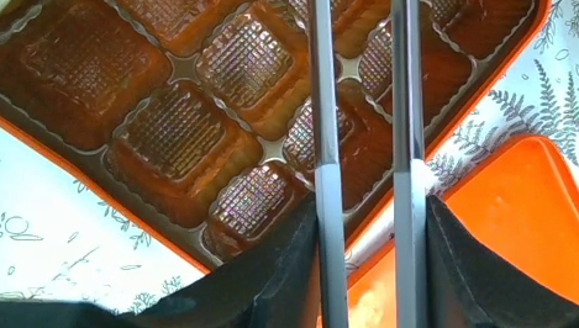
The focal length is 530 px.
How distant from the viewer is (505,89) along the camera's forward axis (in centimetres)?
28.1

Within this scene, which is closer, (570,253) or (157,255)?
(157,255)

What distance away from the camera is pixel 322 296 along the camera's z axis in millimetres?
127

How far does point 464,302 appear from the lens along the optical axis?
7.5cm

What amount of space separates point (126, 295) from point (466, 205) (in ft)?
0.577

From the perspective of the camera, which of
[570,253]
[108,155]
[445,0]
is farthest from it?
[570,253]

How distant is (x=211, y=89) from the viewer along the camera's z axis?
0.229 metres

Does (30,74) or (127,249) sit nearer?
(30,74)

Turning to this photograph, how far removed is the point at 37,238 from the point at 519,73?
24.7cm

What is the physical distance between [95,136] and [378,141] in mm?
111

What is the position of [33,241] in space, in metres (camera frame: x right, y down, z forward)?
(-0.101, 0.031, 0.235)

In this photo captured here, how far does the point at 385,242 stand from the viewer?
28.1cm

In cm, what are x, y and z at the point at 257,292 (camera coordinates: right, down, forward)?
(-0.4, 2.0, 8.5)

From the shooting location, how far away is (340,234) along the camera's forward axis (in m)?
0.127

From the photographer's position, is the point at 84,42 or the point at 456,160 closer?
the point at 84,42

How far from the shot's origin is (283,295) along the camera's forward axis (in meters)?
0.087

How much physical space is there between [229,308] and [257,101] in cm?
16.0

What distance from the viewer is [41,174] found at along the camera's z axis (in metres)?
0.229

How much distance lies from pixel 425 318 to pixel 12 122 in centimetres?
13.1

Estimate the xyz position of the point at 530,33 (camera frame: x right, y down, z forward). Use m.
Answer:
(0.102, -0.056, 0.211)

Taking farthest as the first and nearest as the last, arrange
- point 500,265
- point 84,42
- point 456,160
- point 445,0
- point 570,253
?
point 570,253 > point 456,160 > point 445,0 > point 84,42 > point 500,265

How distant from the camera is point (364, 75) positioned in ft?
0.691

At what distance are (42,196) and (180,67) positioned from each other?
75 mm
